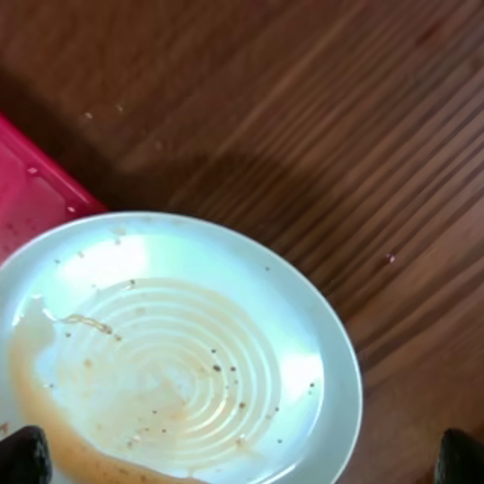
Q: how far forward must the claw go to be level with the brown liquid at column 120, row 481
Tell me briefly.
A: Looks like 126 mm.
Q: How much approach distance remains between the fingertips and the smeared pale round plate at column 183, row 357? Tell me briefly.
A: About 135 mm.
Q: Please report the left/right offset of the smeared pale round plate at column 183, row 357 from the gripper. Tell me briefly.
A: 30 mm left to line up with the smeared pale round plate at column 183, row 357.
Q: Work out how far left or right the brown liquid at column 120, row 481 is from the claw. Tell me briefly.
A: My estimate is 68 mm left.
